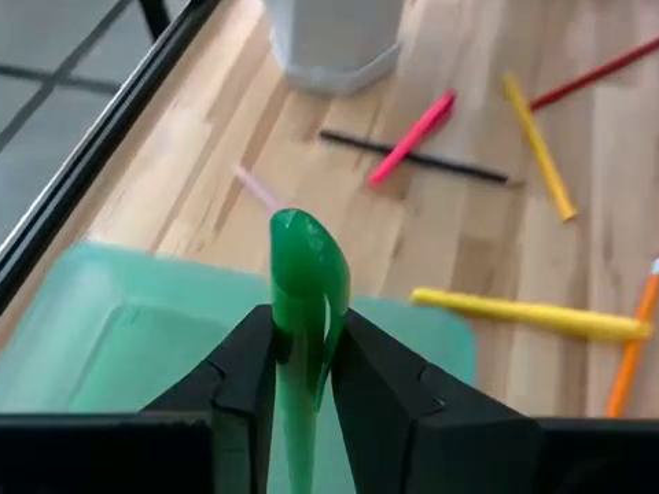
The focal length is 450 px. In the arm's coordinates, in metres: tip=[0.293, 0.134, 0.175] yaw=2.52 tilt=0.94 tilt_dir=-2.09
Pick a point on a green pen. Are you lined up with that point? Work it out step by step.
Green pen: at (305, 275)
Where the gripper would land if it went straight down: (310, 328)
Offset right in the picture ≈ 0.001 m
Offset up in the picture ≈ 0.001 m
Picture right, in the arm's axes = (cos(yaw), sin(yaw)) = (cos(2.52), sin(2.52)) = (-0.813, 0.582)
Picture up, in the arm's axes = (-sin(yaw), cos(yaw)) = (-0.582, -0.813)
Move = offset right × picture right + offset up × picture up = 0.001 × (-0.813, 0.582) + 0.001 × (-0.582, -0.813) = (-0.001, 0.000) m
Goal = tip + move = (0.293, 0.134) + (-0.001, 0.000) = (0.292, 0.134) m
Length of the move = √((-0.001)² + 0.000²) = 0.001 m
Lined up (within 0.02 m)? 0.001 < 0.02, so yes
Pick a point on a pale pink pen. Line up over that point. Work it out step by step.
Pale pink pen: at (256, 188)
Where the gripper would land if it went straight down: (310, 328)
Offset right in the picture ≈ -0.048 m
Offset up in the picture ≈ 0.210 m
Picture right, in the arm's axes = (cos(yaw), sin(yaw)) = (cos(2.52), sin(2.52)) = (-0.813, 0.582)
Picture up, in the arm's axes = (-sin(yaw), cos(yaw)) = (-0.582, -0.813)
Move = offset right × picture right + offset up × picture up = -0.048 × (-0.813, 0.582) + 0.210 × (-0.582, -0.813) = (-0.083, -0.199) m
Goal = tip + move = (0.293, 0.134) + (-0.083, -0.199) = (0.210, -0.065) m
Length of the move = √((-0.083)² + (-0.199)²) = 0.216 m
Lined up to begin with (within 0.02 m)? 0.216 ≥ 0.02, so no
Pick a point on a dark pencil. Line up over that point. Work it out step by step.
Dark pencil: at (415, 155)
Where the gripper would land if it went straight down: (310, 328)
Offset right in the picture ≈ 0.087 m
Offset up in the picture ≈ 0.229 m
Picture right, in the arm's axes = (cos(yaw), sin(yaw)) = (cos(2.52), sin(2.52)) = (-0.813, 0.582)
Picture up, in the arm's axes = (-sin(yaw), cos(yaw)) = (-0.582, -0.813)
Move = offset right × picture right + offset up × picture up = 0.087 × (-0.813, 0.582) + 0.229 × (-0.582, -0.813) = (-0.204, -0.136) m
Goal = tip + move = (0.293, 0.134) + (-0.204, -0.136) = (0.089, -0.002) m
Length of the move = √((-0.204)² + (-0.136)²) = 0.245 m
Lined up to begin with (within 0.02 m)? 0.245 ≥ 0.02, so no
